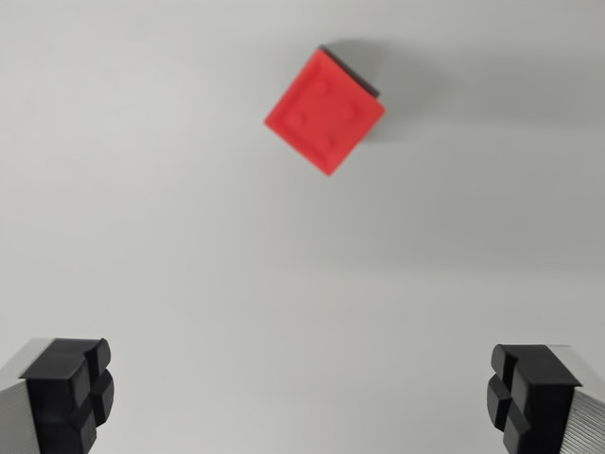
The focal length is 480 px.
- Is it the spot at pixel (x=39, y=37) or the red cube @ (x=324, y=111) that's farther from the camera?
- Looks like the spot at pixel (x=39, y=37).
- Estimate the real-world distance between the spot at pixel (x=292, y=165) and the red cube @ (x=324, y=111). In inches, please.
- 4.7 in or so.
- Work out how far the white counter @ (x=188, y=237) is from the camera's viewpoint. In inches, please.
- Its depth is about 16.8 in.
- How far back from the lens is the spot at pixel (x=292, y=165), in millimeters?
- It's roughly 409 mm from the lens.
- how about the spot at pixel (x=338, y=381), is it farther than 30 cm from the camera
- yep
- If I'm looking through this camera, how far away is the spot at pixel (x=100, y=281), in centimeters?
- The camera is 43.8 cm from the spot at pixel (x=100, y=281).
